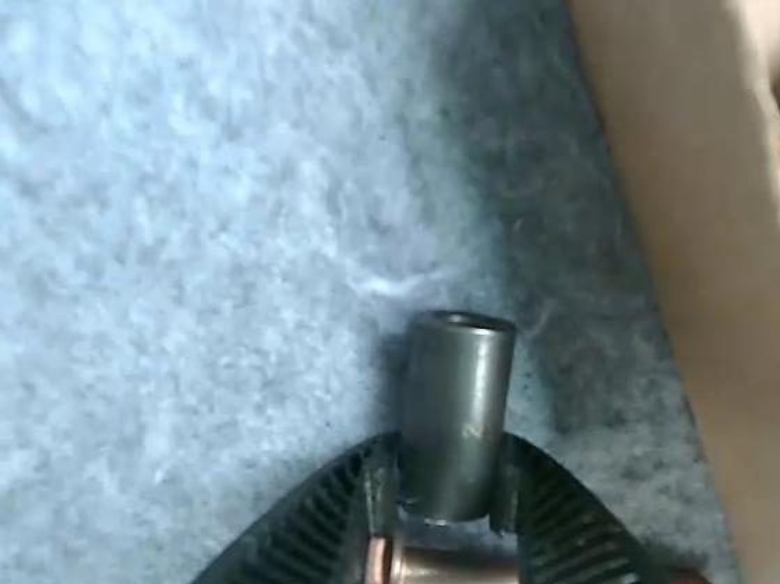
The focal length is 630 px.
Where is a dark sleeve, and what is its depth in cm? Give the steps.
Location: (458, 389)
Edges: (399, 409), (502, 423)
Size in pixels = √((502 − 399)² + (423 − 409)²) = 104 px
Physical size ≈ 1.8 cm
Depth = focal length × physical size / size in pixels = 630 × 1.8 / 104 = 10.9 cm
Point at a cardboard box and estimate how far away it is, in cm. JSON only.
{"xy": [696, 279], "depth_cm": 9.7}
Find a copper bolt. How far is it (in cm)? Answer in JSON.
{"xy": [461, 574], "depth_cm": 11.9}
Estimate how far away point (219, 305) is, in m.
0.111
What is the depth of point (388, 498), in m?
0.109
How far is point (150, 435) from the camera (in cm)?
11.5
